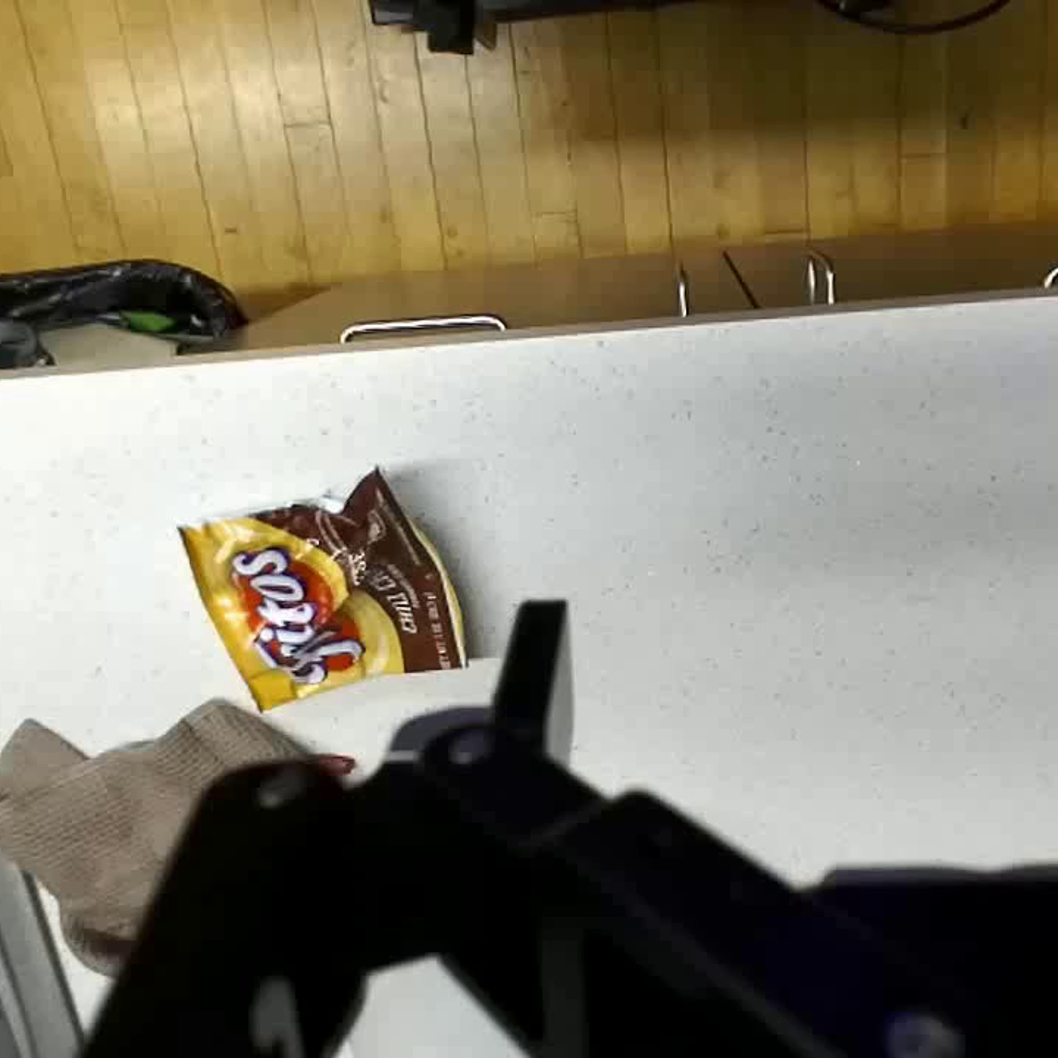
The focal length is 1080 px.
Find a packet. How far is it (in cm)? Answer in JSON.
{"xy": [325, 585], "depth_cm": 54.6}
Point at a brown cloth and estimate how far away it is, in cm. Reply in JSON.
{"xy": [83, 817], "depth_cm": 57.3}
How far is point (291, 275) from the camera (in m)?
1.404
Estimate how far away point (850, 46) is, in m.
1.278
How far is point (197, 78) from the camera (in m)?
1.318
